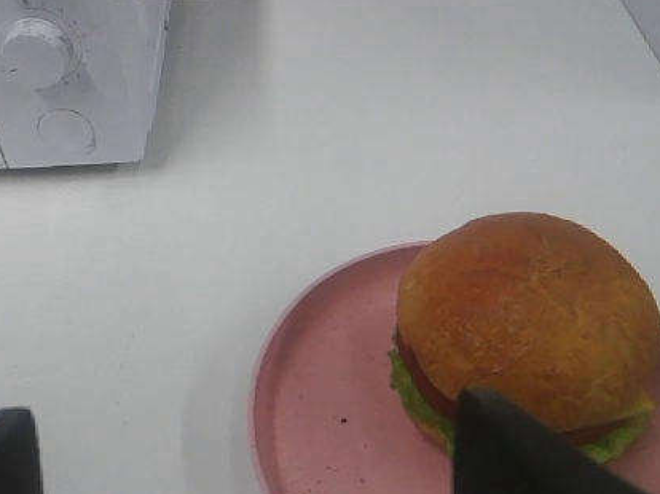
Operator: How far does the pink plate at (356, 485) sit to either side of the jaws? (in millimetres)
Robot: right by 61 mm
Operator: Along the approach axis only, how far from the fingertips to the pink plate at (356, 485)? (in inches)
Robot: 8 in
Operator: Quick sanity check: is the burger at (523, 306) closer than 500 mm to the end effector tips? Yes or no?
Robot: yes
